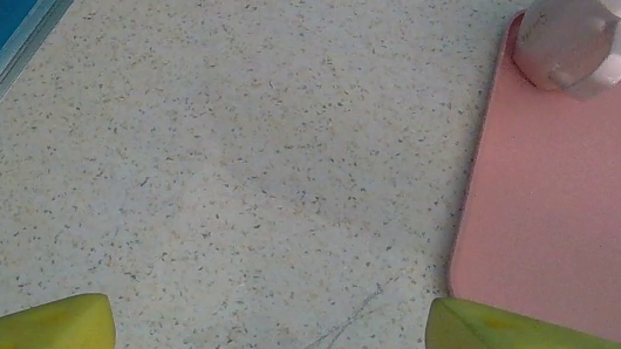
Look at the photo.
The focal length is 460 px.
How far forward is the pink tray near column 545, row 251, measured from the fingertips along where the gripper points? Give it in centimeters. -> 18.5 centimeters in the pointing direction.
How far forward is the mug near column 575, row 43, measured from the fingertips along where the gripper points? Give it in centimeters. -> 23.1 centimeters in the pointing direction.
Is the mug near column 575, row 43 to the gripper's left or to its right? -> I'm going with right.
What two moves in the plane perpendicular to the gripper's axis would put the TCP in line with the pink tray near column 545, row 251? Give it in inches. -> To line the gripper up with the pink tray near column 545, row 251 in its own frame, it should move 7.5 inches right and 5.1 inches down.
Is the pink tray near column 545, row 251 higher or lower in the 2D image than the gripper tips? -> In the 2D image, the pink tray near column 545, row 251 appears higher than the gripper tips.
